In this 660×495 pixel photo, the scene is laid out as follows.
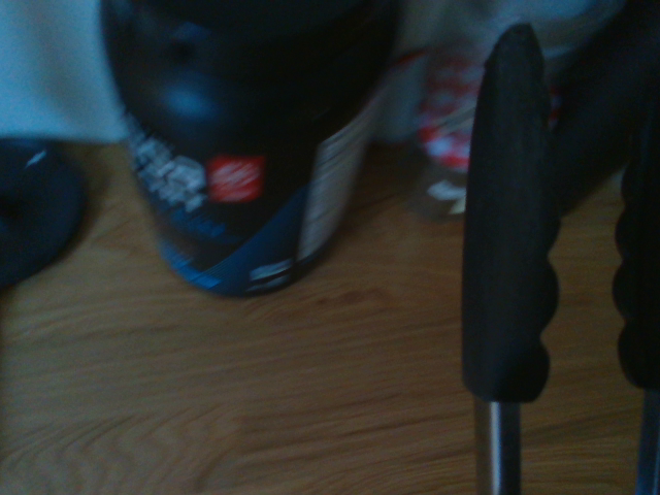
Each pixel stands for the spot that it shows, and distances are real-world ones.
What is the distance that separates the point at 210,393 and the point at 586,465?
0.24 metres

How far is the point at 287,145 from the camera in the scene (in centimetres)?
25.4

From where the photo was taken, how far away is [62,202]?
40.2 centimetres

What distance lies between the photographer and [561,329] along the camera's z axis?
42.6 cm

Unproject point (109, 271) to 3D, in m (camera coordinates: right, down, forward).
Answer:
(-0.141, 0.019, 0.400)

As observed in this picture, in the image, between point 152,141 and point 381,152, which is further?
point 381,152

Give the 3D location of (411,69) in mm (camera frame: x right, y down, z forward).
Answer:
(49, -106, 385)

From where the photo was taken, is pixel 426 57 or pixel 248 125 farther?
pixel 426 57

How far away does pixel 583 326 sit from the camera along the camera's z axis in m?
0.43

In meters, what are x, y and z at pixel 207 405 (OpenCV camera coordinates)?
(-0.074, 0.099, 0.378)

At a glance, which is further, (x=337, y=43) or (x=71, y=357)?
(x=71, y=357)

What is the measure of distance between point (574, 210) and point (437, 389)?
0.571 feet

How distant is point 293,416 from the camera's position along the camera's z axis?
378mm

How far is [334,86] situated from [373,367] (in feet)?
0.68

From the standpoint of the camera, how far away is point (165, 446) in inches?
14.52

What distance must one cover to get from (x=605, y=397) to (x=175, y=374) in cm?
27.6

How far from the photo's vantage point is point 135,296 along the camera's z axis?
39.6 cm

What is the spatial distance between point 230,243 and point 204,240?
1.3 centimetres

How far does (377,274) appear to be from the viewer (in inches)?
16.52

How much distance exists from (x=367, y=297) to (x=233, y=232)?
13.0 centimetres

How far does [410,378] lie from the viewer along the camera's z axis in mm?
395
